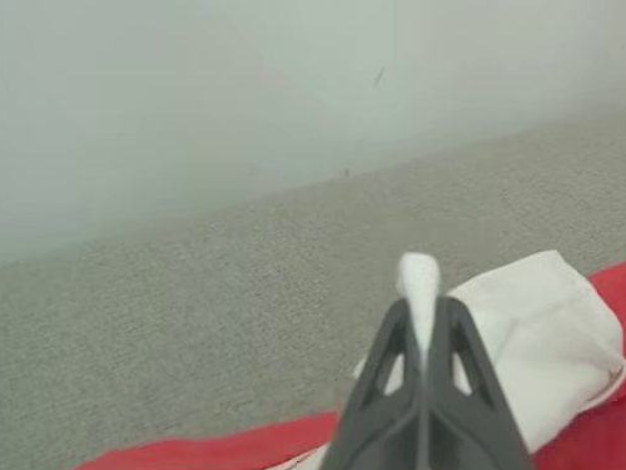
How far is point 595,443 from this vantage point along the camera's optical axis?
0.226 m

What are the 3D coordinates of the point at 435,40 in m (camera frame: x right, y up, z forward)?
(0.106, 0.169, 0.523)

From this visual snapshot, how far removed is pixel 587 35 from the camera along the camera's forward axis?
23.78 inches

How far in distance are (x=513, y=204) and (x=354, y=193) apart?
10.3 cm

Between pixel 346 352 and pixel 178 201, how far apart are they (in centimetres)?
26.6

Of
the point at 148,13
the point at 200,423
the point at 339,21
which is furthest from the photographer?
the point at 339,21

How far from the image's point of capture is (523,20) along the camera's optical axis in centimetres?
55.5

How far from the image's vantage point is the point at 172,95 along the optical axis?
1.467ft

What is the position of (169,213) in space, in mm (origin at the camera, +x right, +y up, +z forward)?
(-107, 16, 492)

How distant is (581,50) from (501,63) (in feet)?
0.378

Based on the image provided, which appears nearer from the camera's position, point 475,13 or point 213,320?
point 213,320

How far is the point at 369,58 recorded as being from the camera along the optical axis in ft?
1.652

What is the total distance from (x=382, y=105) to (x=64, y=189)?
257mm

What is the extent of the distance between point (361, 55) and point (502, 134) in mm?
203

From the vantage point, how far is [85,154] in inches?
17.40

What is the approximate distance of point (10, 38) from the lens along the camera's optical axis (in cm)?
38.7

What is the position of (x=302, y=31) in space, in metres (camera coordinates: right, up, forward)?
(-0.006, 0.151, 0.464)

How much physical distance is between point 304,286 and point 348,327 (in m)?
0.041

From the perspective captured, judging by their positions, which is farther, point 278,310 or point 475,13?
point 475,13

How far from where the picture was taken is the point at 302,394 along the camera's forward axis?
0.246m

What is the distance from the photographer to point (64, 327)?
298mm

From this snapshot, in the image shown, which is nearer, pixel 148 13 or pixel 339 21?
pixel 148 13

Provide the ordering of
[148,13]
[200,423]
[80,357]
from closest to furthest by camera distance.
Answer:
1. [200,423]
2. [80,357]
3. [148,13]
